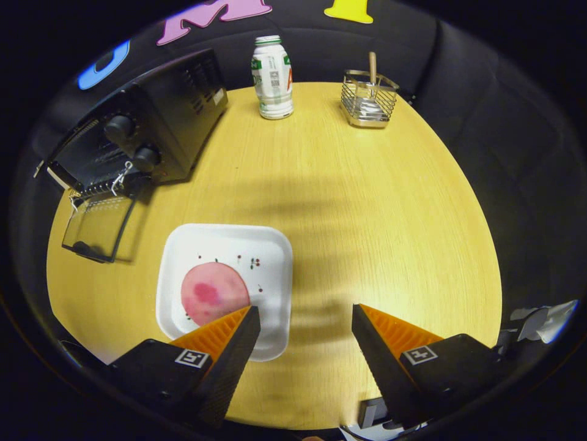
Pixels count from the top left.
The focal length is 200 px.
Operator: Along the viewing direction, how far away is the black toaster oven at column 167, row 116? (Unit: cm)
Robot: 17.3
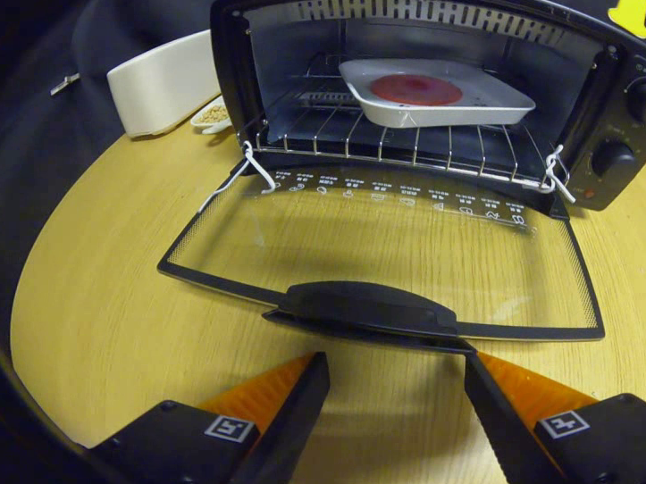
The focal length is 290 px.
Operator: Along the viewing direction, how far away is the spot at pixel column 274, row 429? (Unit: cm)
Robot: 7.9
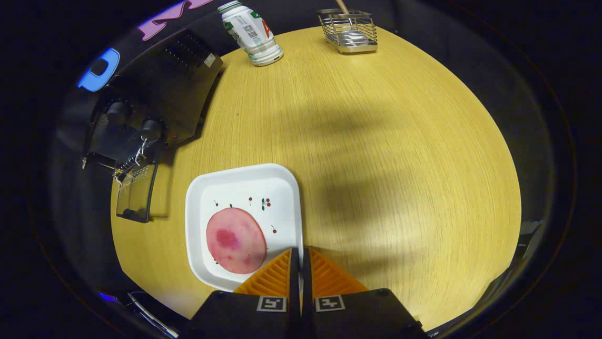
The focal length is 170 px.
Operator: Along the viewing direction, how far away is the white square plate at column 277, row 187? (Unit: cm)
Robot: 17.8
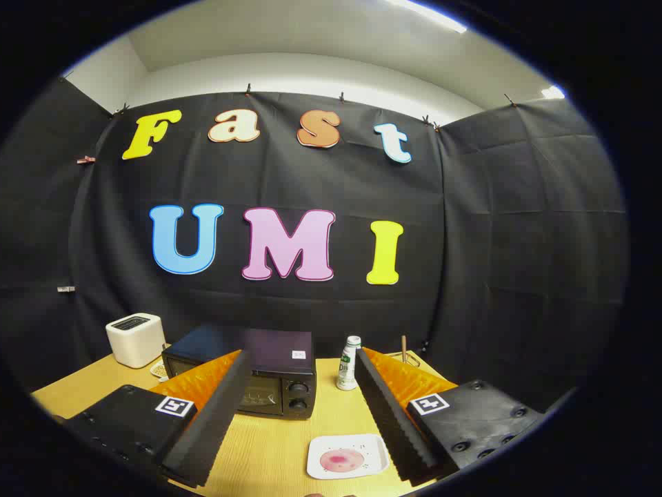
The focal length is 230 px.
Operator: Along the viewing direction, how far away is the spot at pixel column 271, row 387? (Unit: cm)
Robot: 33.7
